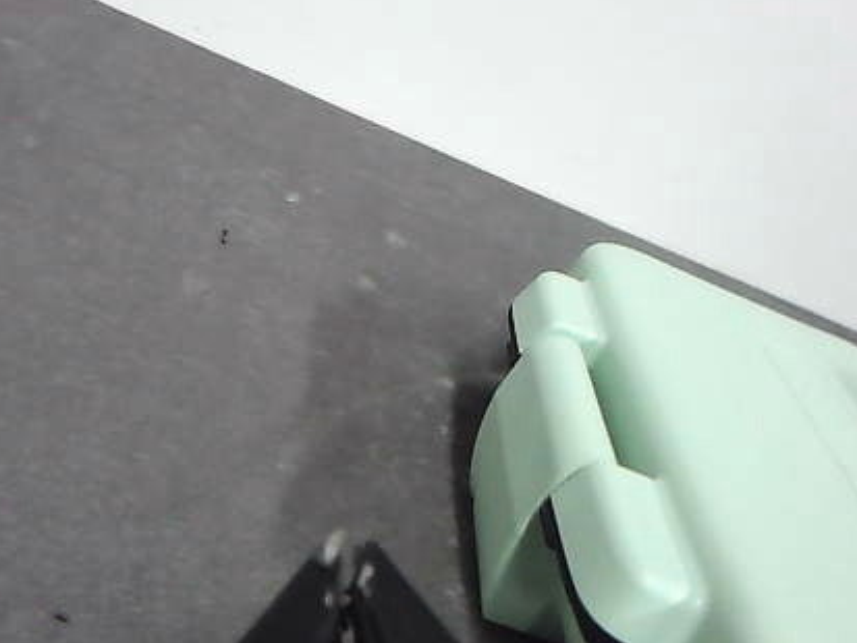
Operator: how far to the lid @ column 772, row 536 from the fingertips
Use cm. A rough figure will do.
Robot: 17 cm
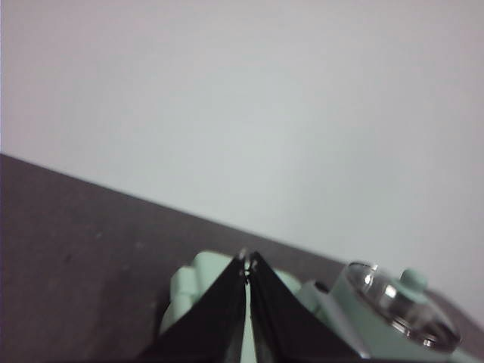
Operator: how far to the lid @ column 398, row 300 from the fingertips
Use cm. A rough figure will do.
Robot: 40 cm
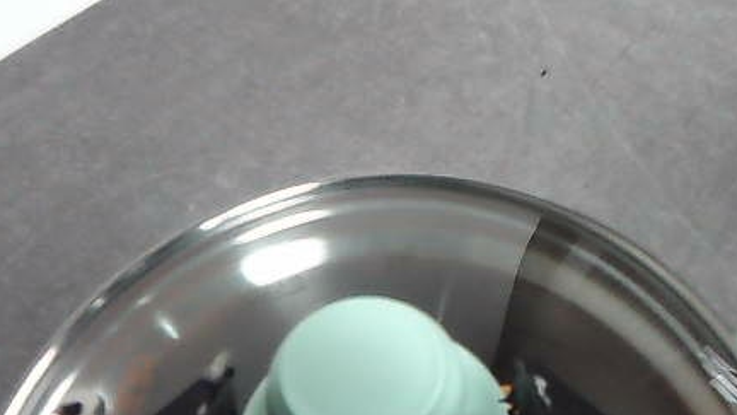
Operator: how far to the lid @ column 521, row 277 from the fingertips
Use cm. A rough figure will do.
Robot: 8 cm
